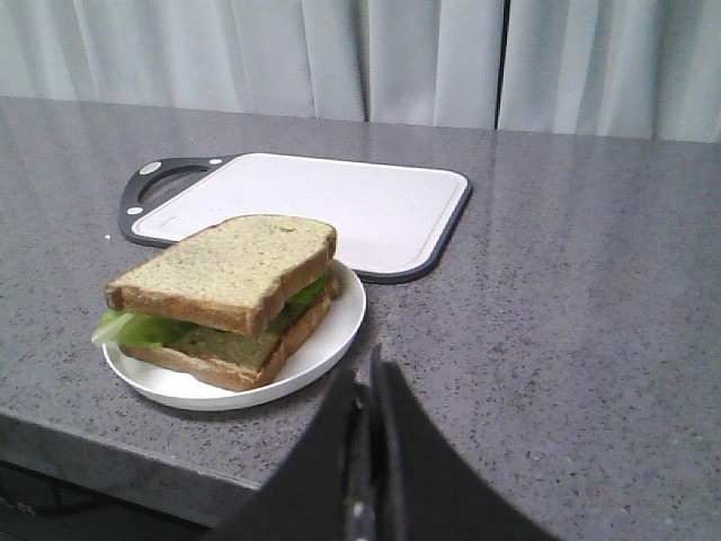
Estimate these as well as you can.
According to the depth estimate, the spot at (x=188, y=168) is 69 cm from the camera.
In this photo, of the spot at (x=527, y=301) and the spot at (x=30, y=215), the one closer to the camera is the spot at (x=527, y=301).
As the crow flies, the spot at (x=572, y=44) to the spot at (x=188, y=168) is 51 cm.
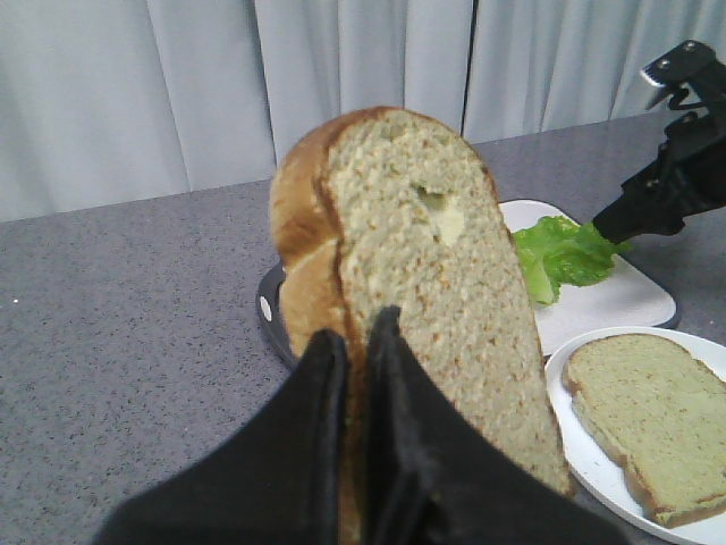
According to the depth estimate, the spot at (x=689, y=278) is 54 cm from the camera.
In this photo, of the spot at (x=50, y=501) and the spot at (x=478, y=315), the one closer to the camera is the spot at (x=478, y=315).
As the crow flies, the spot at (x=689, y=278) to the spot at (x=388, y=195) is 51 cm.
